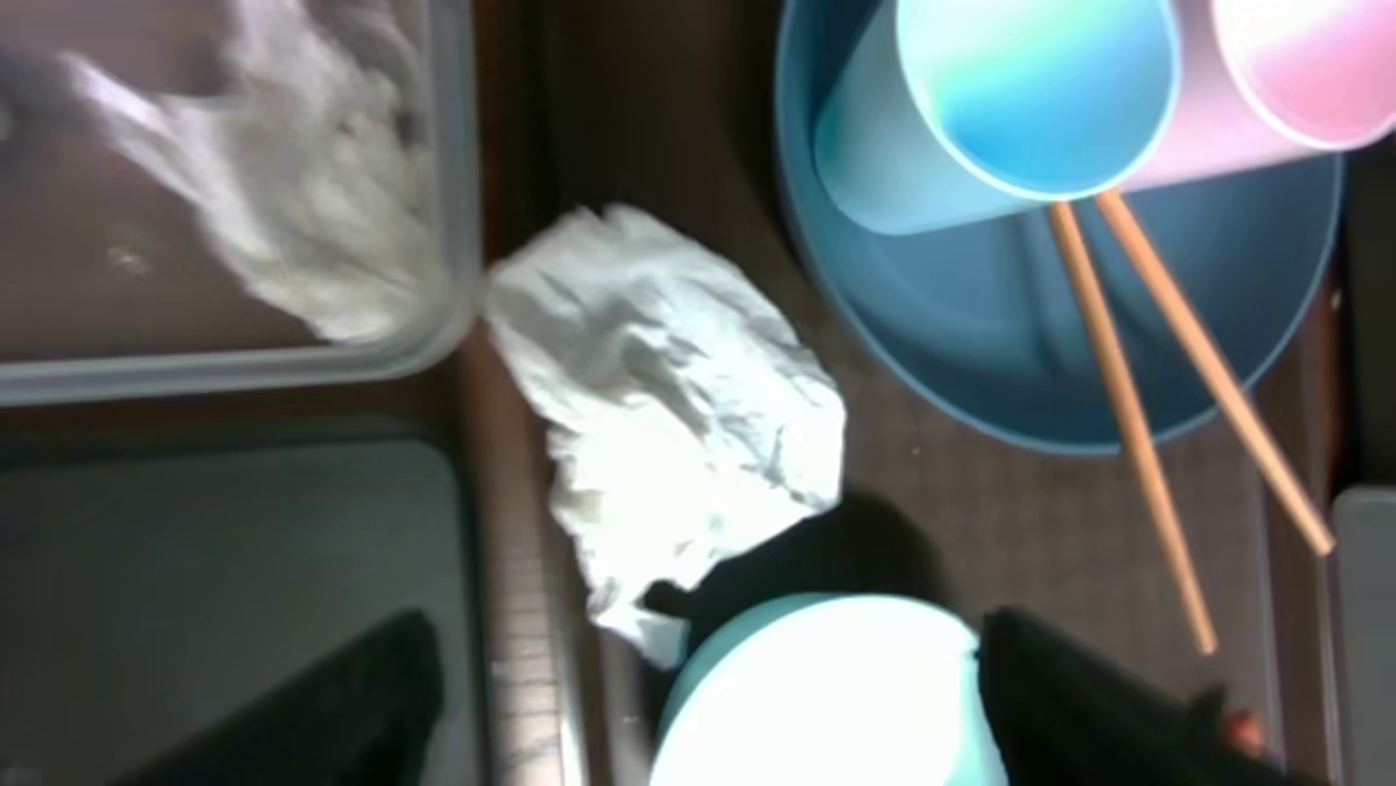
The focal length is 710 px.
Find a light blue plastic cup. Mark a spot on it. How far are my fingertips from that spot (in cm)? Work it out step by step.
Where the fingertips would meet: at (696, 645), depth ~ 9.5 cm
Light blue plastic cup: at (995, 112), depth ~ 21.3 cm
Ahead = object depth - fingertip depth = 21.3 - 9.5 = 11.8 cm
Right of the fingertips ~ 8.9 cm
Down from the fingertips ~ -11.9 cm
Distance = sqrt(ahead**2 + right**2 + down**2) = sqrt(11.8**2 + 8.9**2 + (-11.9)**2) = 19.0 cm
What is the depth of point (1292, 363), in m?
0.290
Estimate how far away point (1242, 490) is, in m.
0.288
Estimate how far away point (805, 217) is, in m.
0.198
